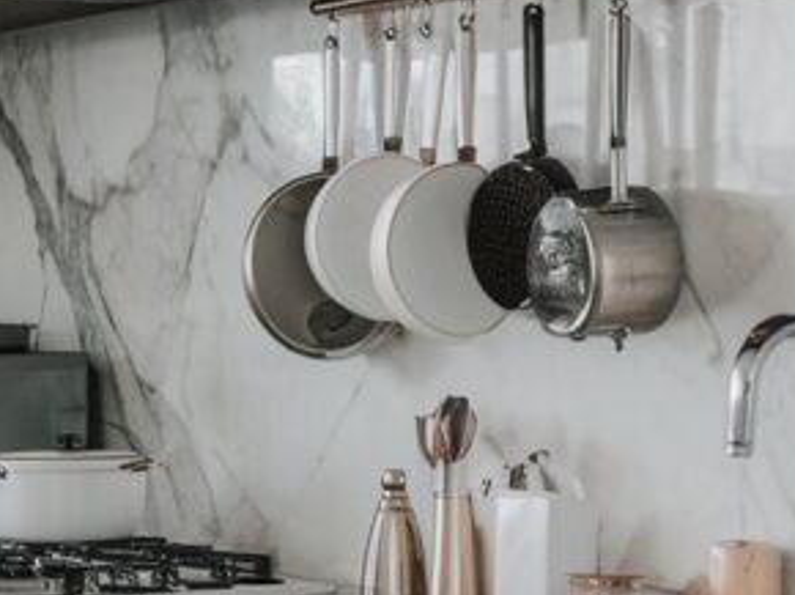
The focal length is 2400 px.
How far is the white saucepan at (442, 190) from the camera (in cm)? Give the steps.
Edges: (461, 6), (490, 331)
True size: about 36.5 cm
Size in the image = sqrt((490 - 461)^2 + (331 - 6)^2) = 326 px
Distance from the camera = focal length * true size / size in the image = 2400 * 36.5 / 326 = 268.7 cm
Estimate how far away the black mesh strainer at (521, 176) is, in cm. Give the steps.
Edges: (544, 9), (474, 275)
True size: about 30.2 cm
Size in the image = sqrt((544 - 474)^2 + (275 - 9)^2) = 275 px
Distance from the camera = focal length * true size / size in the image = 2400 * 30.2 / 275 = 263.6 cm
